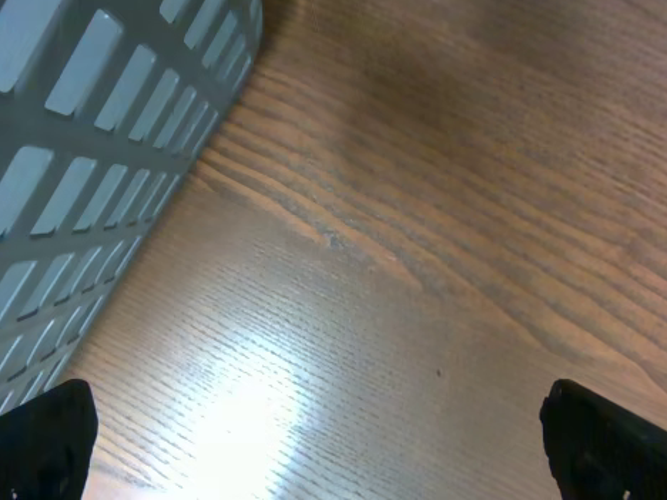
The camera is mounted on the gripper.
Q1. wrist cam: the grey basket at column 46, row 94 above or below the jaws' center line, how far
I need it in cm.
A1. up: 5.7

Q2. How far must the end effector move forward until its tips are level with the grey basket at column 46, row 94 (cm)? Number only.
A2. 3.8

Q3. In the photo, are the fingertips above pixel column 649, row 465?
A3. yes

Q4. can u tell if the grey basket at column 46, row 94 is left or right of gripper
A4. left

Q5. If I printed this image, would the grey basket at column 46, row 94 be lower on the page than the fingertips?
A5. no

